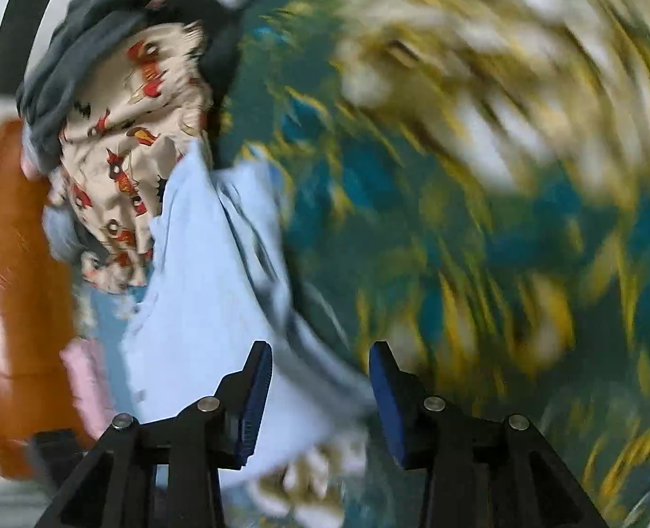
Q1. Pixel [157, 235] nearer to the lens than pixel [421, 480]?
A1. no

Q2. How far is the floral bedspread at [487, 242] from me, looking through this camera? Roughly is fine. Spell it out.
A2. one hundred ten millimetres

Q3. For this image, determine the depth of pixel [372, 66]. Roughly is fine. Spell it out.
A3. one hundred forty-three millimetres

Q4. the depth at pixel [246, 89]? Roughly is fine. Spell it out.
A4. two hundred nine millimetres

Q5. what is distance between the floral bedspread at [487, 242] and pixel [345, 322]
Roughly is fine. Spell it out.
A5. eighty-one millimetres

Q6. Estimate the camera's range to pixel [246, 219]. Roughly is fine. Spell it out.
A6. one hundred seventy-six millimetres

Q7. Determine whether pixel [538, 363] or pixel [345, 322] is closer to the camera.
A7. pixel [538, 363]

